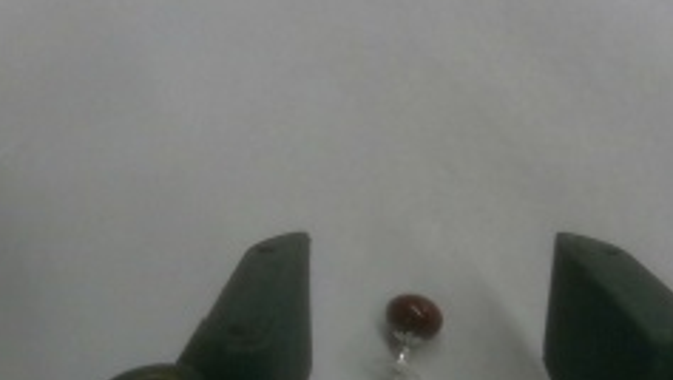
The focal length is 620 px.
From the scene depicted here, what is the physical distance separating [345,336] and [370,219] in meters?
0.03

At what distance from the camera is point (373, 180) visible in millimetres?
149

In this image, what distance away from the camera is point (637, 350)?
69 mm

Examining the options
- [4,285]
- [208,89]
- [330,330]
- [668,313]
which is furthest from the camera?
[208,89]

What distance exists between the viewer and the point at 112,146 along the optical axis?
0.17 meters

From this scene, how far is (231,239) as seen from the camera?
146 mm

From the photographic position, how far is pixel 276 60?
176mm

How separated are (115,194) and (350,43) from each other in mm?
75

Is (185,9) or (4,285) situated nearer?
(4,285)

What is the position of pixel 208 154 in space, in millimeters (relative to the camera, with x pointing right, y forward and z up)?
(-32, 162, 9)

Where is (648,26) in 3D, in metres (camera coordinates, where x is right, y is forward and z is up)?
(0.082, 0.161, 0.043)

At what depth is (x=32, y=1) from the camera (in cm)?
20.8

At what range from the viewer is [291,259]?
9.2cm

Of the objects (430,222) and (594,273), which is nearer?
(594,273)

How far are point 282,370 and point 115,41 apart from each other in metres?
0.15

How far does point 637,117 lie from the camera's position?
0.15m

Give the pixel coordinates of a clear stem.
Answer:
(404, 347)
